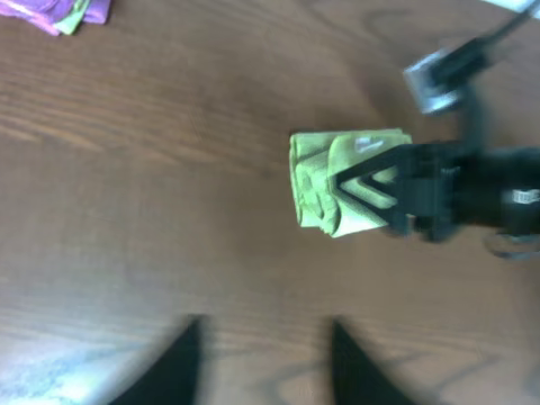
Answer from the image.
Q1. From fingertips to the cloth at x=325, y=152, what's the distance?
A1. 31 cm.

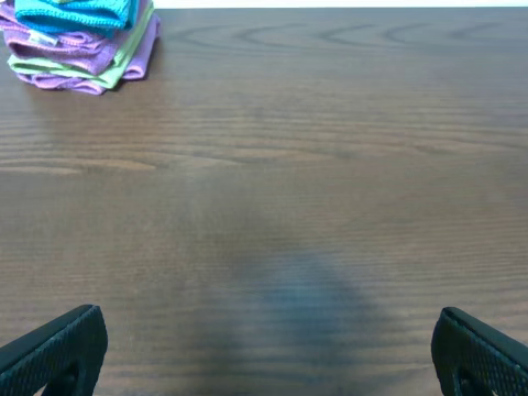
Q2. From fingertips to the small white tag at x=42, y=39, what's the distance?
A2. 35 cm.

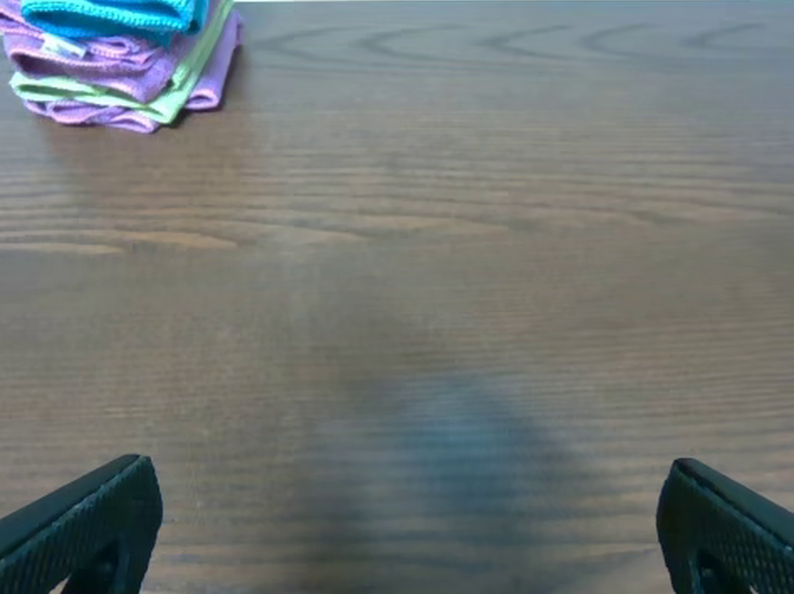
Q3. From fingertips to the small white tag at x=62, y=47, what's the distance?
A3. 35 cm.

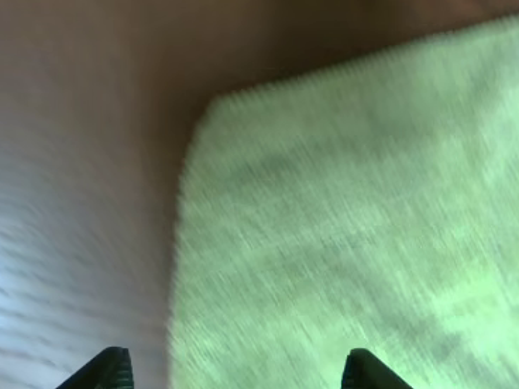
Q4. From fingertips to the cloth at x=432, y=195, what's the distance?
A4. 13 cm.

